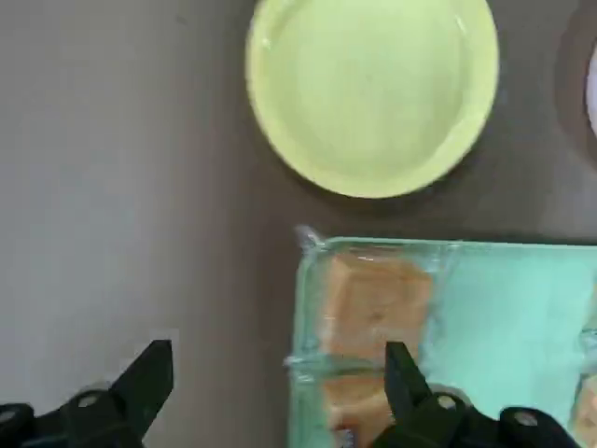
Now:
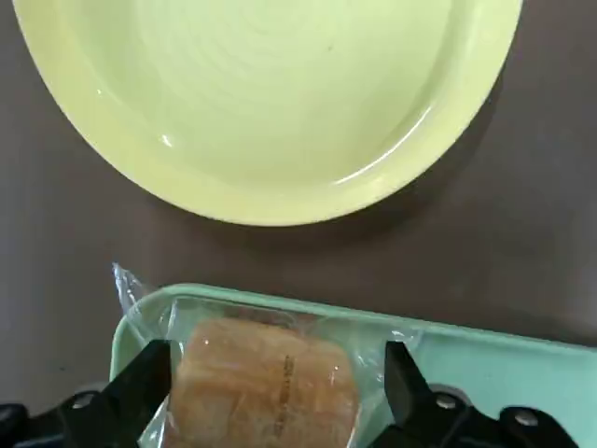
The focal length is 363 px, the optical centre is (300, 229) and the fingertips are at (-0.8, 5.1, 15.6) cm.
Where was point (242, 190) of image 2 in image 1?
[358, 179]
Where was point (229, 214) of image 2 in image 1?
[353, 192]
